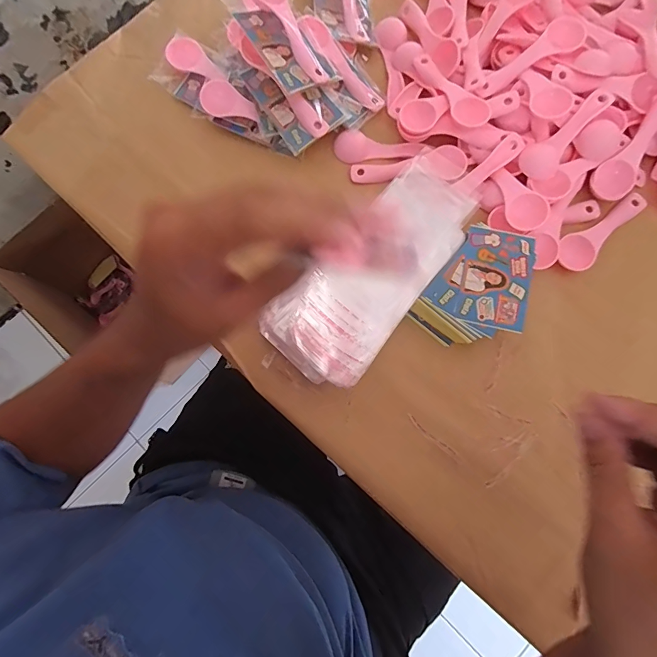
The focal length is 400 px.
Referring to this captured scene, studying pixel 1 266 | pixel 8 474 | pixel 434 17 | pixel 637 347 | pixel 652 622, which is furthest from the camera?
pixel 1 266

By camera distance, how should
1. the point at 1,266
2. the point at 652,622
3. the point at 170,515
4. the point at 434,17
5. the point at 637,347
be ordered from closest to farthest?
the point at 652,622 → the point at 170,515 → the point at 637,347 → the point at 434,17 → the point at 1,266

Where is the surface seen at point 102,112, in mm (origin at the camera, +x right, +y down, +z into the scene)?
(-232, -222, 414)

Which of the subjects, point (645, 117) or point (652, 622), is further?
point (645, 117)

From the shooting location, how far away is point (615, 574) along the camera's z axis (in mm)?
204

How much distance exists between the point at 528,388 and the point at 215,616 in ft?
1.043

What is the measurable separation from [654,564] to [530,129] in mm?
381

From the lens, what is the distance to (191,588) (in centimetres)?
29.0

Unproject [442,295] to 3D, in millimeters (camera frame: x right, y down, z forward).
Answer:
(101, -29, 355)

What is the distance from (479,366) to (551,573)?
0.602 feet

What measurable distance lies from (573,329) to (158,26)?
1.818ft

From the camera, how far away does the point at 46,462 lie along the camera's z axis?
319mm

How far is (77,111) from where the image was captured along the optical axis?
0.415 meters

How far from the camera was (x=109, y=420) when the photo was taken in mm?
319

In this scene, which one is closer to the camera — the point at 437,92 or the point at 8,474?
the point at 8,474

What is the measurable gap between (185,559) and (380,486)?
169mm

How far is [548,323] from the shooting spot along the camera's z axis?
1.256 ft

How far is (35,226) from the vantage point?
0.880 meters

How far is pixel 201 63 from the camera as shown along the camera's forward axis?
0.417 m

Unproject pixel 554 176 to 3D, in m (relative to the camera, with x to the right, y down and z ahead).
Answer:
(0.214, -0.143, 0.382)

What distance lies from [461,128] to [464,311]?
188 mm

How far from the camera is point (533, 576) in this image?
1.115 ft

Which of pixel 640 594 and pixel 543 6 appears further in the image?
pixel 543 6
